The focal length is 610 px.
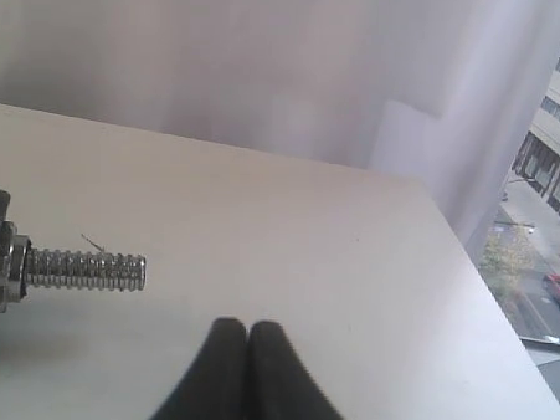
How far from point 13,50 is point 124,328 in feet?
1.540

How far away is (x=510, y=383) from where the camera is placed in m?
0.442

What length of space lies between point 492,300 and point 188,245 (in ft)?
0.867

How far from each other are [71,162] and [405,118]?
0.410 metres

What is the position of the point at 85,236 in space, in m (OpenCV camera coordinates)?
(-0.160, 0.022, 0.495)

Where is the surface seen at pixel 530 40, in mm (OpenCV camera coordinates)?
(291, -198, 730)

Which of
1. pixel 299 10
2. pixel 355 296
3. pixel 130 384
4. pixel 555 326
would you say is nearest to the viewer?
pixel 130 384

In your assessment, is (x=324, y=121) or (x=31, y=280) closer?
(x=31, y=280)

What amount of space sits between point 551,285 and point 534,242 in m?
0.260

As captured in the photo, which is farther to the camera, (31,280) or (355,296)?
(355,296)

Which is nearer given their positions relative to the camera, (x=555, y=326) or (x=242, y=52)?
(x=242, y=52)

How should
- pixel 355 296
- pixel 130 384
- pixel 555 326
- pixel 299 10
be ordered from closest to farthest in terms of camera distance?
pixel 130 384 → pixel 355 296 → pixel 299 10 → pixel 555 326

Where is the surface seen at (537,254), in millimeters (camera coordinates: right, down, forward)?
(865, 148, 2133)

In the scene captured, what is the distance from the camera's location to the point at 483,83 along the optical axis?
759mm

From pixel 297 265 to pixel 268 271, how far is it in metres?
0.030

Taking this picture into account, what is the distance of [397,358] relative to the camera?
0.438 meters

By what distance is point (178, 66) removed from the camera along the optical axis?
733mm

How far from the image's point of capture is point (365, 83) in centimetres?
75.4

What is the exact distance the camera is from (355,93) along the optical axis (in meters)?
0.759

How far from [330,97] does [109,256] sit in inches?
17.24

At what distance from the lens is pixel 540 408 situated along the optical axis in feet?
1.398

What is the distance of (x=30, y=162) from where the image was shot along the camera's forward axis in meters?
0.594

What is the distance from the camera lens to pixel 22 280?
36.9cm
